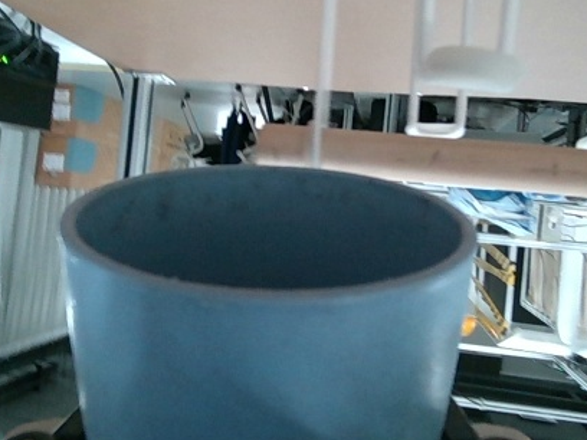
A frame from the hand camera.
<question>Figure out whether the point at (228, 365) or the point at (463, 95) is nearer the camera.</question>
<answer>the point at (228, 365)</answer>
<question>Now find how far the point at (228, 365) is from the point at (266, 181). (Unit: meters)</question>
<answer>~0.064 m</answer>
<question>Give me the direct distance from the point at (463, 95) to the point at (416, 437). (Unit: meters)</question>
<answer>~0.151 m</answer>
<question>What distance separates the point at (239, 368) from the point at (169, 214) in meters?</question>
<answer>~0.059 m</answer>
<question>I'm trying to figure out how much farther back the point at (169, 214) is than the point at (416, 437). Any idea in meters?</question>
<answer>~0.032 m</answer>
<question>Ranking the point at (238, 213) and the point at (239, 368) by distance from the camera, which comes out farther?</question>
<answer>the point at (238, 213)</answer>
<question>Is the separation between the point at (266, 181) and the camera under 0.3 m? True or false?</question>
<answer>true</answer>
